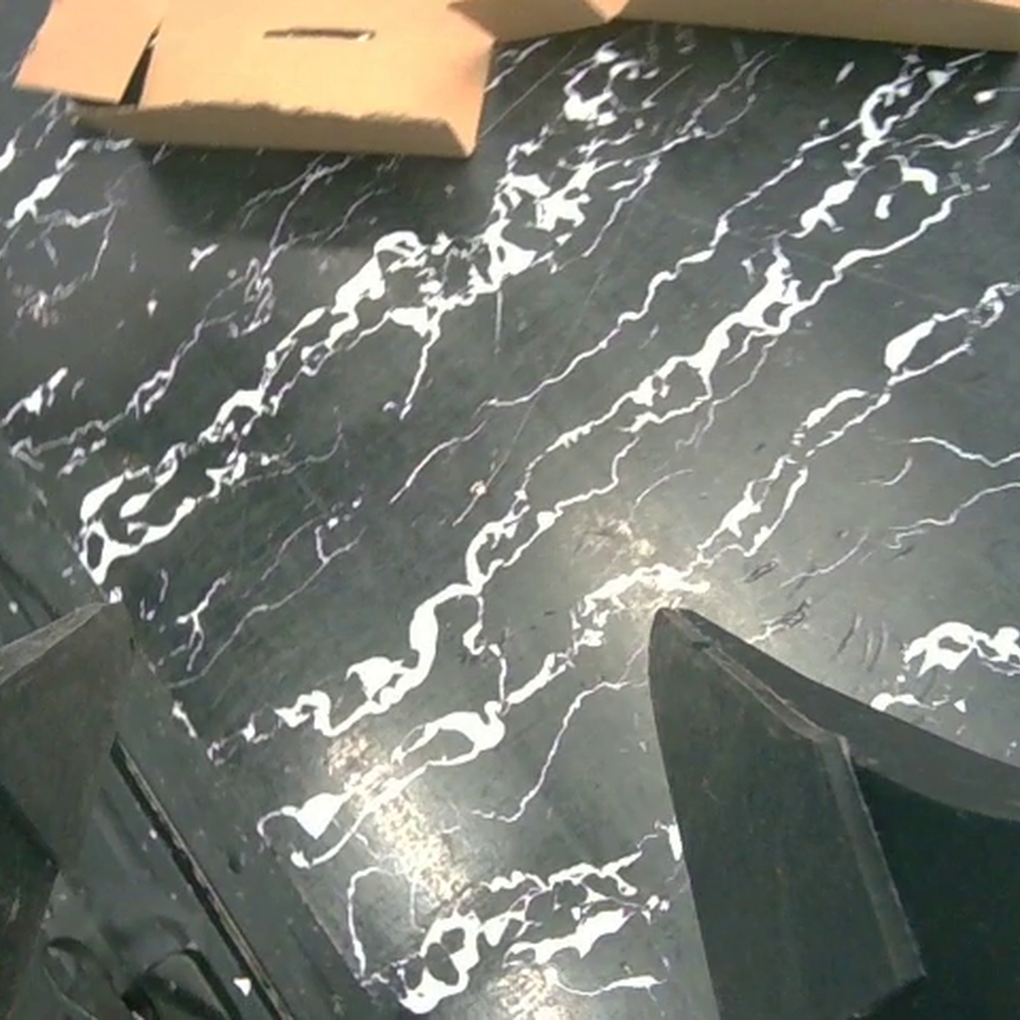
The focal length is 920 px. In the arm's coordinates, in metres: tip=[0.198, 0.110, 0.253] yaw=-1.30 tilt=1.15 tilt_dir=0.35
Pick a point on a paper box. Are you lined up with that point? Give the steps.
Paper box: at (326, 75)
Going straight down, the gripper lands at: (507, 716)
Gap right in the picture ≈ -0.080 m
Gap up in the picture ≈ 0.315 m
Picture right, in the arm's axes = (cos(yaw), sin(yaw)) = (cos(-1.30), sin(-1.30)) = (0.267, -0.964)
Picture up, in the arm's axes = (-sin(yaw), cos(yaw)) = (0.964, 0.267)
Move = gap right × picture right + gap up × picture up = -0.080 × (0.267, -0.964) + 0.315 × (0.964, 0.267) = (0.282, 0.161) m
Target = tip + move = (0.198, 0.110) + (0.282, 0.161) = (0.480, 0.271) m
Distance to move = √(0.282² + 0.161²) = 0.325 m
Lined up (within 0.02 m)? 0.325 ≥ 0.02, so no
